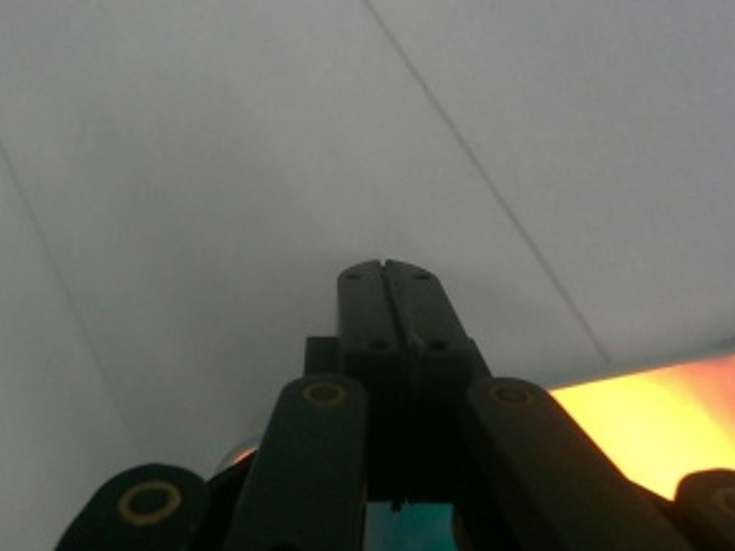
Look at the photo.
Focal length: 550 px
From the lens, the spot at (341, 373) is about 7.7 centimeters away.
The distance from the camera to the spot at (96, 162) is 12.4 centimeters.
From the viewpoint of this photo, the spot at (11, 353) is 11.8 centimeters away.
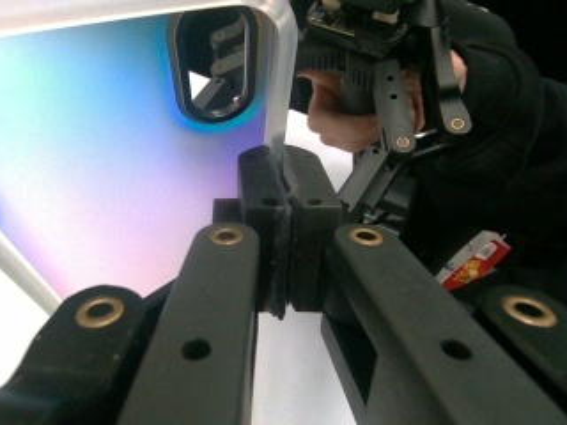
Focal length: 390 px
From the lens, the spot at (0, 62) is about 9.1 centimeters away.
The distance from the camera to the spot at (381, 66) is 17.8 centimeters.
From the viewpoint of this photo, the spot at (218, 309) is 6.1 centimeters away.
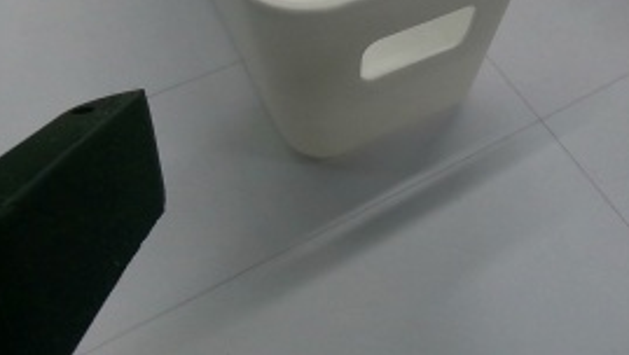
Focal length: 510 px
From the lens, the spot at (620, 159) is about 20.3 centimeters away.
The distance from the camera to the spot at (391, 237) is 19.7 centimeters.
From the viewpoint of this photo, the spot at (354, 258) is 19.4 centimeters away.
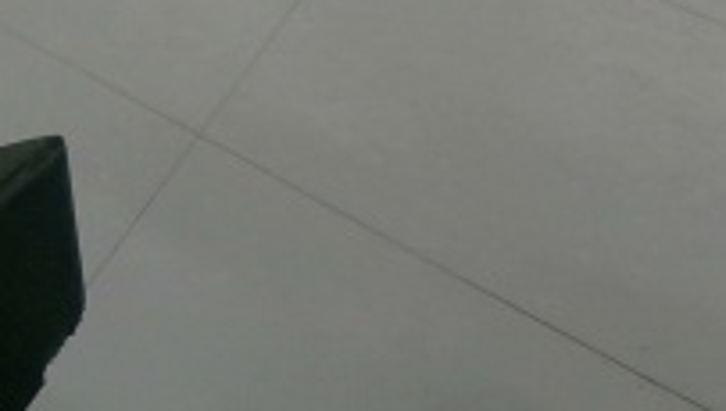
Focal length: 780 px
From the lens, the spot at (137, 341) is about 18.7 centimeters away.
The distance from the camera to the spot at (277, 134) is 20.1 centimeters.
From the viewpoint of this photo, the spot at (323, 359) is 18.1 centimeters away.
